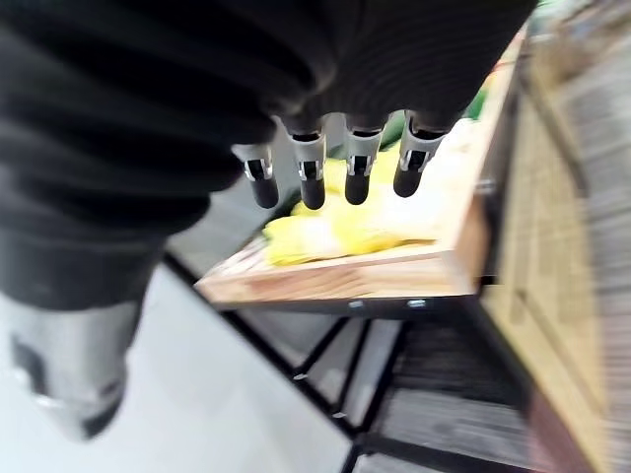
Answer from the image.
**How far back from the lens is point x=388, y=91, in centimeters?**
Somewhere near 7.5 cm.

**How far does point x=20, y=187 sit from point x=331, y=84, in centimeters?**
My estimate is 7.3 cm.

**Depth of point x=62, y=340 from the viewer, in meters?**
Roughly 0.103 m.

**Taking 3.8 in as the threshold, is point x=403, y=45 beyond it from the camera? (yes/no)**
no

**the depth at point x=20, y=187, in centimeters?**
Maybe 6.4 cm.

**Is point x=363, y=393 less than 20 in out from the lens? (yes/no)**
no

